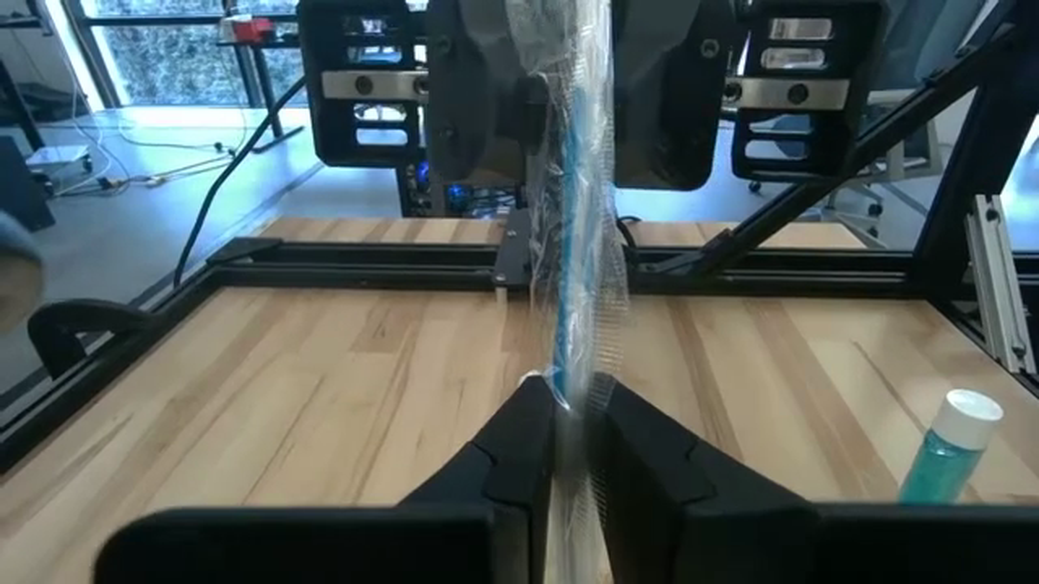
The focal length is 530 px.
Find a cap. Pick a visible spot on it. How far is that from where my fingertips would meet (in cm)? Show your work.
Where the fingertips would meet: pixel (571, 388), depth ≈ 11.0 cm
Cap: pixel (968, 416), depth ≈ 25.3 cm
Ahead = object depth − fingertip depth = 25.3 − 11.0 = 14.3 cm
Right of the fingertips ≈ 20.6 cm
Down from the fingertips ≈ 3.9 cm
Total distance = √(ahead² + right² + down²) = √(14.3² + 20.6² + 3.9²) = 25.4 cm
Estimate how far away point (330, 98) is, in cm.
18.3
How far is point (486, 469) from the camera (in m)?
0.07
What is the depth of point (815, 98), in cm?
16.4
